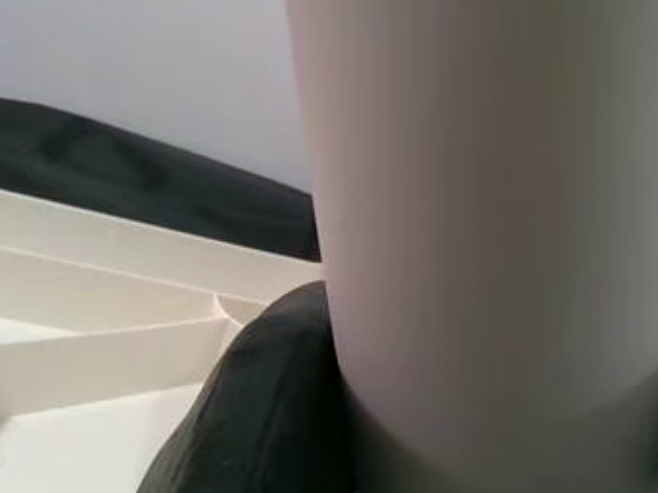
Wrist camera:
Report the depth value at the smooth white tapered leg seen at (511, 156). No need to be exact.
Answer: 0.05 m
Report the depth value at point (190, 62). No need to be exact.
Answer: 0.47 m
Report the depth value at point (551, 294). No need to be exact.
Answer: 0.06 m
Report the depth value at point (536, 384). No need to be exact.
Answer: 0.06 m
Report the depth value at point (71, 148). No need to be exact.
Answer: 0.50 m
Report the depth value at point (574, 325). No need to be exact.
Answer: 0.06 m
